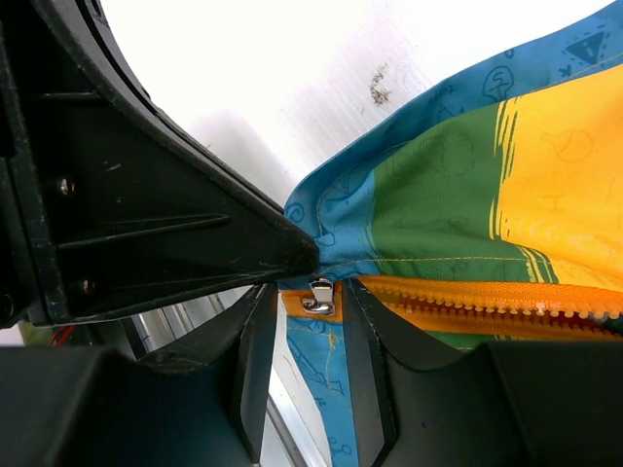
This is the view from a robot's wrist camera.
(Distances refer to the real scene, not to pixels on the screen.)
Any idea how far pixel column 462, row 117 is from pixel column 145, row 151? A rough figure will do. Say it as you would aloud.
one hundred twenty-two millimetres

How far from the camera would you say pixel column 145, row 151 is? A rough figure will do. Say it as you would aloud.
one hundred ten millimetres

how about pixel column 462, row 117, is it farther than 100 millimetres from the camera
yep

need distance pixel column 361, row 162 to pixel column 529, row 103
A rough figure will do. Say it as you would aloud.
sixty-nine millimetres

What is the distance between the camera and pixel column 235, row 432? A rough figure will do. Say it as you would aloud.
ninety-five millimetres

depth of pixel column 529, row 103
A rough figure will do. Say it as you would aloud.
one hundred forty-five millimetres

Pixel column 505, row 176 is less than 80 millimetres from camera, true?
nope

